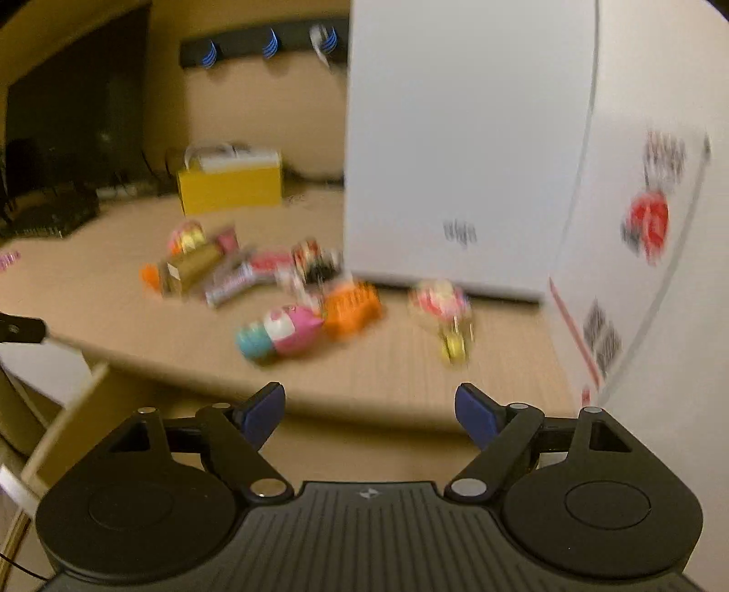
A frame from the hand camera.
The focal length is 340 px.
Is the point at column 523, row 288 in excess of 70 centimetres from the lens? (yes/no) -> No
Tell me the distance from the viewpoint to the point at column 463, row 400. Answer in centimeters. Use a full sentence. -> In camera coordinates, the point at column 463, row 400 has a depth of 12.3 centimetres.
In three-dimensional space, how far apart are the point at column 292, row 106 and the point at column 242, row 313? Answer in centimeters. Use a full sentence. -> distance from the point at column 292, row 106 to the point at column 242, row 313 is roughly 53.4 centimetres
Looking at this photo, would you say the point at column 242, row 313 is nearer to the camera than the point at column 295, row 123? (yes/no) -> Yes
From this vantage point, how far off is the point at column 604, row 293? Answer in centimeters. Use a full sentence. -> The estimated depth of the point at column 604, row 293 from the camera is 20.4 centimetres.
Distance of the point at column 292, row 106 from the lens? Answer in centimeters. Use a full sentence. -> Relative to the camera, the point at column 292, row 106 sits at a depth of 61.4 centimetres.
